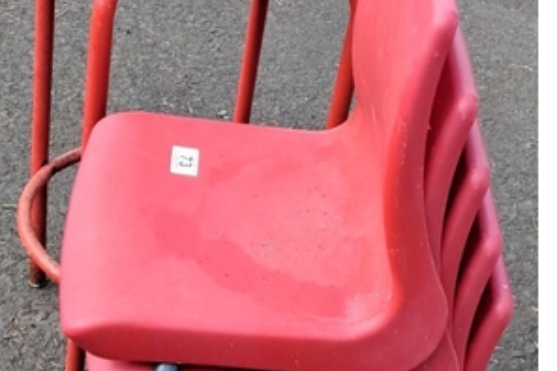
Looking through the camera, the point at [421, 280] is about 133.1 cm away.
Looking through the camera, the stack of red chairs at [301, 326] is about 136.4 cm away.
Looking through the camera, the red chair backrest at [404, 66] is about 127.7 cm away.
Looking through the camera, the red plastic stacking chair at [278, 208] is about 151.4 cm away.
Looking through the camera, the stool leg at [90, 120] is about 160.5 cm away.
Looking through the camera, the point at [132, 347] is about 136.5 cm away.
